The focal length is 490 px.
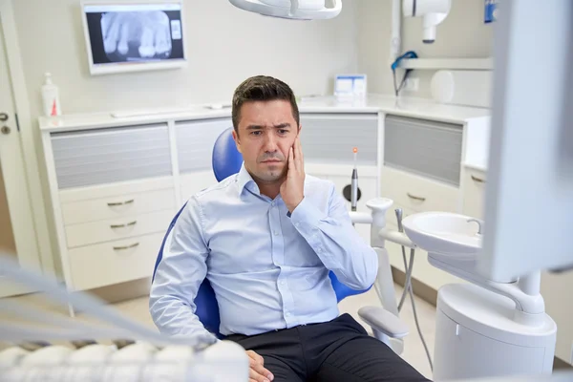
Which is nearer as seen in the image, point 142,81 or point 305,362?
point 305,362

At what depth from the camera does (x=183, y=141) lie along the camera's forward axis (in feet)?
9.21

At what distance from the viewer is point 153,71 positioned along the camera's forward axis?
3.16 metres

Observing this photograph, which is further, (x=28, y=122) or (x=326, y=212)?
(x=28, y=122)

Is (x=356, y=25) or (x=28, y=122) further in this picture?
(x=356, y=25)

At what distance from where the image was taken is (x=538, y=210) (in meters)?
0.37

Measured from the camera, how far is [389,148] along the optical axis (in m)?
2.80

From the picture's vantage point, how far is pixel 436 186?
2461 mm

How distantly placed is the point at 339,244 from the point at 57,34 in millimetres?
2386

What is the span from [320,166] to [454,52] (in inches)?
40.8

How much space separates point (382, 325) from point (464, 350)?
41 centimetres

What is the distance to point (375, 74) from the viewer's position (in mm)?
3561

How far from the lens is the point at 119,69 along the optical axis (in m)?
2.97

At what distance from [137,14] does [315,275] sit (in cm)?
216

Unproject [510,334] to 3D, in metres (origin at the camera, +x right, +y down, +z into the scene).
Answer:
(0.67, 0.43, 1.47)

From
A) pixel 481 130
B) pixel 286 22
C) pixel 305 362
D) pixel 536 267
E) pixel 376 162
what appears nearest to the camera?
pixel 536 267

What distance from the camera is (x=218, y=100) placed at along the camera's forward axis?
3.39 meters

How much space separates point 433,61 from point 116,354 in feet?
9.38

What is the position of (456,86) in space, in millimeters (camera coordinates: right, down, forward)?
(986, -605, 2830)

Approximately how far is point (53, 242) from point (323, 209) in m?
2.27

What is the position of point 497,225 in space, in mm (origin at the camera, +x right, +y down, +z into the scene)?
(156, 26, 362)

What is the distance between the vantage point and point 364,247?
1.45 metres

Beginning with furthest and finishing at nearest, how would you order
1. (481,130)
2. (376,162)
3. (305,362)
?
1. (376,162)
2. (481,130)
3. (305,362)
